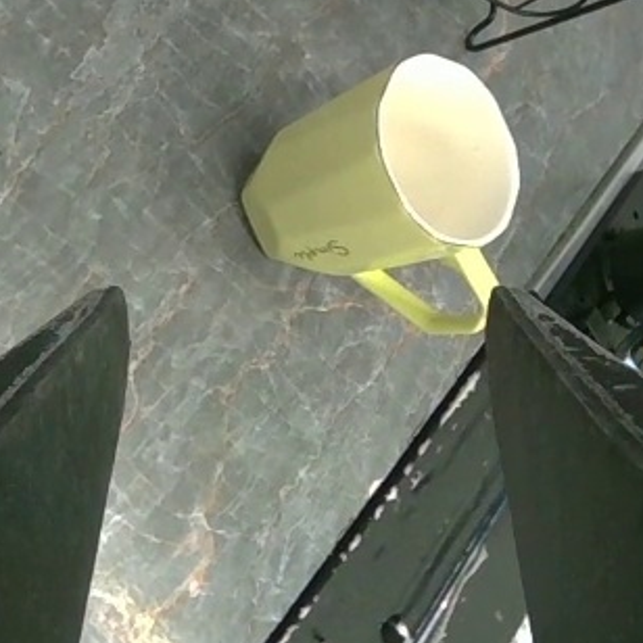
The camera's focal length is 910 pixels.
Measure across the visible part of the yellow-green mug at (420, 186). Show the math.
Physical size ≈ 10.3 cm
Edge pixels: (290, 125), (505, 227)
Size in the image = √((505 - 290)² + (227 - 125)²) = 238 px
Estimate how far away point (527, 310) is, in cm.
12.7
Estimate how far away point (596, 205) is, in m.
0.629
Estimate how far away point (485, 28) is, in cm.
59.8
